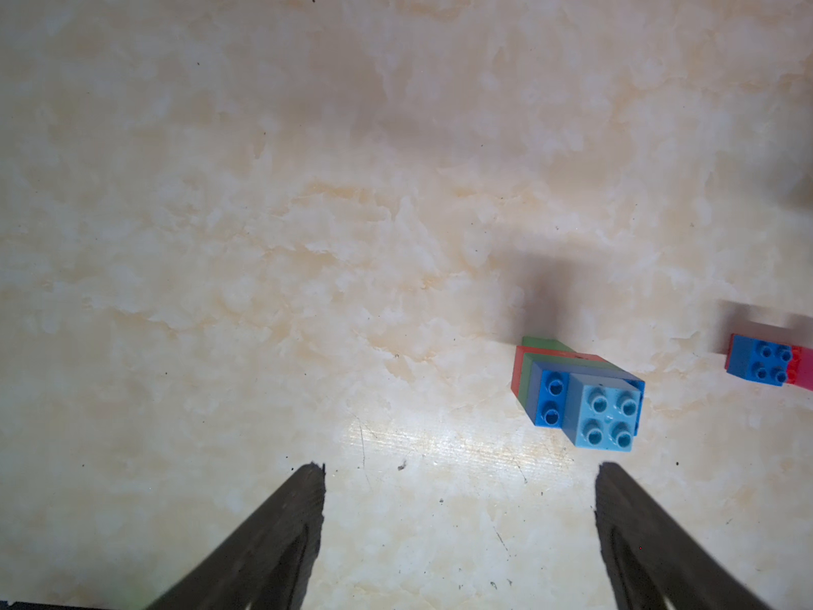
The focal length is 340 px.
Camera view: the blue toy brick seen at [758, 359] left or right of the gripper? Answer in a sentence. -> In the photo, the blue toy brick seen at [758, 359] is found to the right of the gripper.
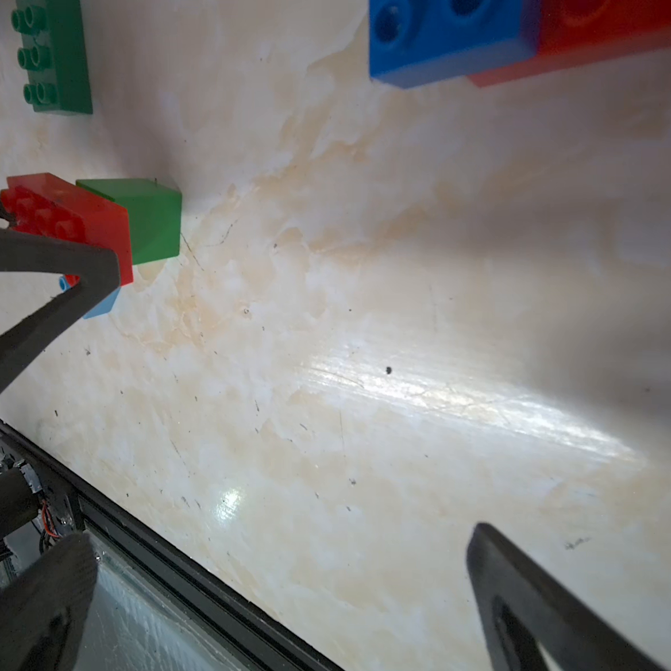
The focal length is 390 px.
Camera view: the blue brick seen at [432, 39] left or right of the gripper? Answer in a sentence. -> In the photo, the blue brick seen at [432, 39] is found to the right of the gripper.
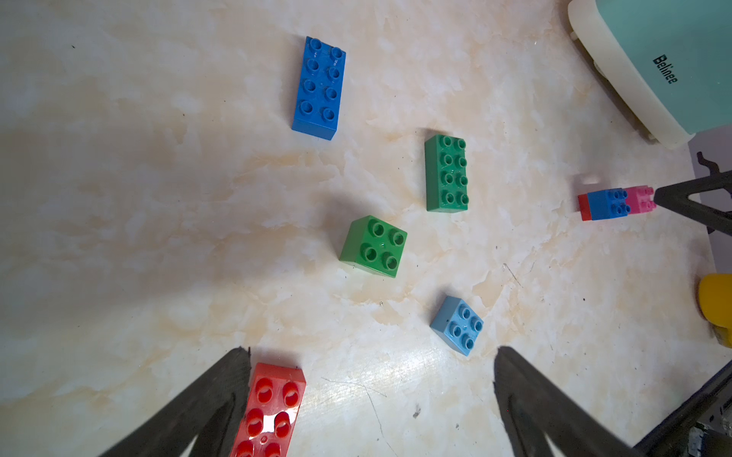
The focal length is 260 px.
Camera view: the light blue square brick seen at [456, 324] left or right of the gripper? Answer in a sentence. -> In the photo, the light blue square brick seen at [456, 324] is found to the right of the gripper.
